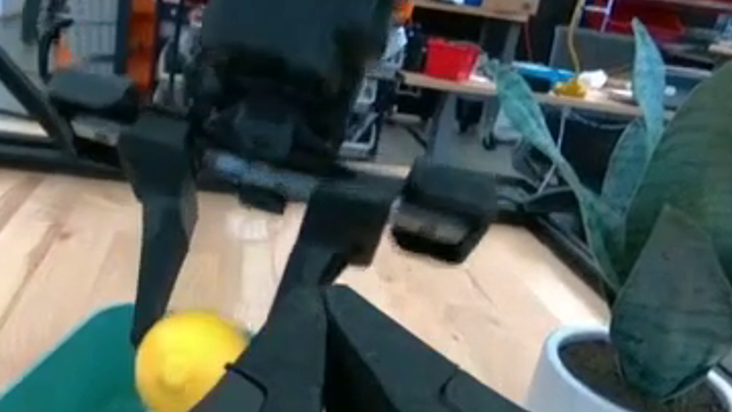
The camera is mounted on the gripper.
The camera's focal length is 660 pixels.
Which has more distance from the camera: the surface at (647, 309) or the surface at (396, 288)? the surface at (396, 288)
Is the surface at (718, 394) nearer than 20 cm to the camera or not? no
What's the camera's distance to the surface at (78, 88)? approx. 25.6 cm
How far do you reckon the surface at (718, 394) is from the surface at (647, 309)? approx. 6.9 cm
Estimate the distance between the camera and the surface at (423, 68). approx. 231.6 cm
